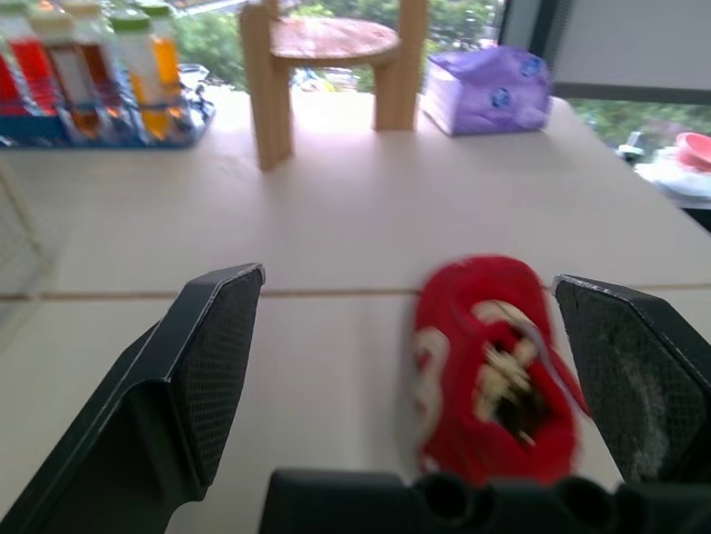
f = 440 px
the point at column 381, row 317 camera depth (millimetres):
273
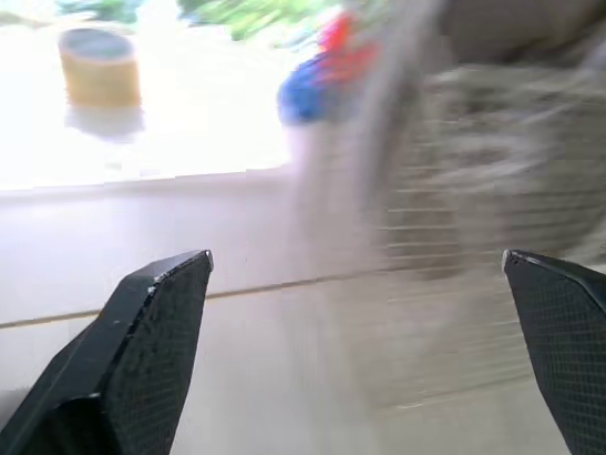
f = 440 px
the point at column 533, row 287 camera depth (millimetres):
88
